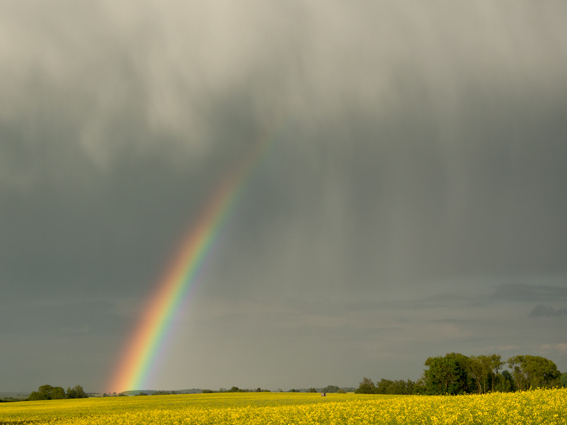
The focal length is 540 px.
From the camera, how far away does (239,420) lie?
2187 centimetres

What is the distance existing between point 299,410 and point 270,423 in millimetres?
8022

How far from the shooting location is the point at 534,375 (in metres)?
72.7

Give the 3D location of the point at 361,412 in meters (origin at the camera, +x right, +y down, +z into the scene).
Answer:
(2.90, 7.55, 20.15)

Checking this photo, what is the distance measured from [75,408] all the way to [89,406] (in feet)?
13.2

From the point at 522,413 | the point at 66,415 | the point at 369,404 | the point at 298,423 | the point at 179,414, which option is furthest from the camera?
the point at 66,415

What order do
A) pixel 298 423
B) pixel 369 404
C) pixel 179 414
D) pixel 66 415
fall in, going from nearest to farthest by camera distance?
pixel 298 423 < pixel 369 404 < pixel 179 414 < pixel 66 415

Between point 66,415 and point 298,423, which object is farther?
point 66,415

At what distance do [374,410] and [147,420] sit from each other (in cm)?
1155

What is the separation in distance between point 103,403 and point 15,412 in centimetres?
1713

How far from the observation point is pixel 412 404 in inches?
861

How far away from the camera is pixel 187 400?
227 feet

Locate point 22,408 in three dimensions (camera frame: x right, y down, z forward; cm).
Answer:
(-2971, 2234, 5717)

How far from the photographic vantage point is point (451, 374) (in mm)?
78546

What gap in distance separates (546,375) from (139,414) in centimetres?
6055

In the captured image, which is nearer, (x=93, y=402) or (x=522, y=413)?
(x=522, y=413)

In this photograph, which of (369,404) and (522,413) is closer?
(522,413)

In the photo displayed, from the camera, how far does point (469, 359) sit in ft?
261

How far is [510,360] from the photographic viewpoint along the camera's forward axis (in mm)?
74521

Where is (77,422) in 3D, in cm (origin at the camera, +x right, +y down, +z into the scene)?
(-1062, 1084, 2612)

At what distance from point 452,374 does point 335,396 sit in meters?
19.2

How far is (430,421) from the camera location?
49.5ft

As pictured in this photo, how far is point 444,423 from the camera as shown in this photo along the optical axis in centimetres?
1413
